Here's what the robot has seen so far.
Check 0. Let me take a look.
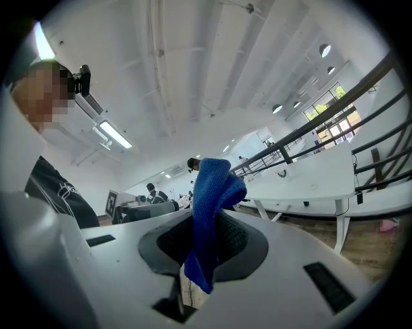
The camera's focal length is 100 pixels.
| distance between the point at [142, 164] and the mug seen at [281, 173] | 434 centimeters. |
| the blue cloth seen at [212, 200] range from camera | 9 centimeters. |
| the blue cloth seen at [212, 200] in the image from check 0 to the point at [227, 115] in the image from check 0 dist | 526 centimeters. |
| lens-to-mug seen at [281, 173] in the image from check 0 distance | 61 centimeters. |
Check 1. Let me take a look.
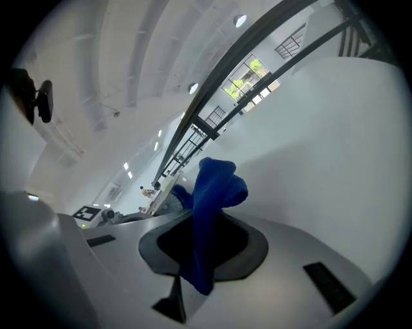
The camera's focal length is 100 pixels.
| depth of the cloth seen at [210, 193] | 9 centimeters. |
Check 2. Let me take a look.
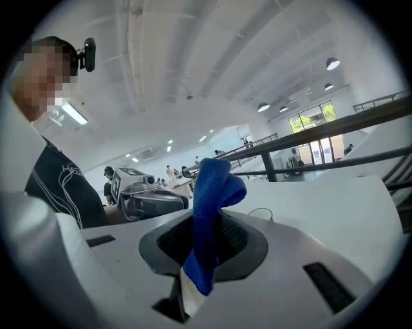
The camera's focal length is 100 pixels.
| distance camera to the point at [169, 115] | 344 centimeters. |
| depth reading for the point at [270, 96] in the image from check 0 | 419 centimeters. |
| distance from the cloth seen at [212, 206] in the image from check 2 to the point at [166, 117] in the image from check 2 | 407 centimeters. |
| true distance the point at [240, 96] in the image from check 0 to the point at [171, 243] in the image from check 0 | 531 centimeters. |
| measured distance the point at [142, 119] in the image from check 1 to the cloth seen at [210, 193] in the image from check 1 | 466 centimeters. |
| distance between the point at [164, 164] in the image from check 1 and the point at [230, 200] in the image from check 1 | 150 centimeters. |
